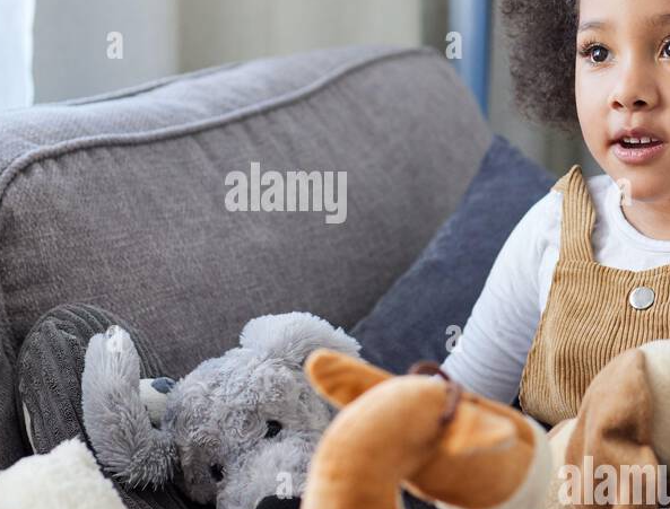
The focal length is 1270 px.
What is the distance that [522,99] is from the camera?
143 centimetres

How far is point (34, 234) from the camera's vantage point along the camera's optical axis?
45.0 inches

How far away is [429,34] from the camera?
2.60 m

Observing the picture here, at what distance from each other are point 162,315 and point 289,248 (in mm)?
256

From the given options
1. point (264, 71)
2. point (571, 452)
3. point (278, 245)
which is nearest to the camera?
point (571, 452)

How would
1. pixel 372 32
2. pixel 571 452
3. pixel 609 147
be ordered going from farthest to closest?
pixel 372 32
pixel 609 147
pixel 571 452

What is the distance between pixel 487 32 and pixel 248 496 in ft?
5.70

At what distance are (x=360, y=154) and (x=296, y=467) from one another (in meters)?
0.77

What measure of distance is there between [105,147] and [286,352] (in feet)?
1.23

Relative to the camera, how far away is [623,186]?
117 centimetres

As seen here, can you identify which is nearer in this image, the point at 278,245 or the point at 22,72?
the point at 278,245

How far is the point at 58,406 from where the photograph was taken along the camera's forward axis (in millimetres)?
998

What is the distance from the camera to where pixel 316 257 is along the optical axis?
1.47 meters

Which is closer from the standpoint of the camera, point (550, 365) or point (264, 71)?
point (550, 365)

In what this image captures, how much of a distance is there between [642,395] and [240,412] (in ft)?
1.03

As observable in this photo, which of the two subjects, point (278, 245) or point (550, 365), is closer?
point (550, 365)

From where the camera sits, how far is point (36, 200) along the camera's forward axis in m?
1.16

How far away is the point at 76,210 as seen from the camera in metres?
1.19

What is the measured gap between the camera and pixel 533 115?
1.44m

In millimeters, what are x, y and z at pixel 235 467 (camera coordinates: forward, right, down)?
(989, -77, 166)

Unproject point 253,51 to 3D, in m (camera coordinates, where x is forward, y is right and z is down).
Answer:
(2.36, -0.15, -0.38)

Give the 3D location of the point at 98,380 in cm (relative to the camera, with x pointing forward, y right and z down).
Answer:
(97, -18, 10)

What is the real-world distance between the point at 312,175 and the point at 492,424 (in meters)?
0.97
